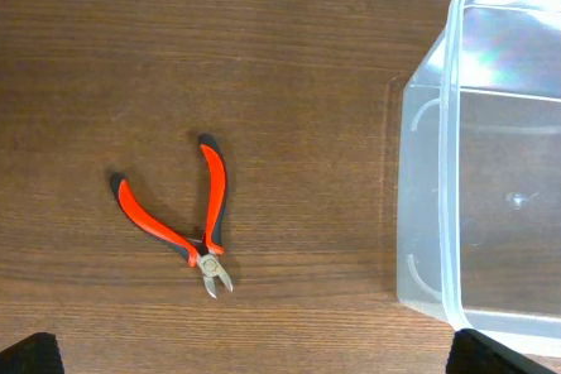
Which way, left or right, is the correct direction to pan the camera to centre the container at (530, 200)?
right
If the container at (530, 200) were pushed sideways toward the image's nearest edge, would it go left or right?
right
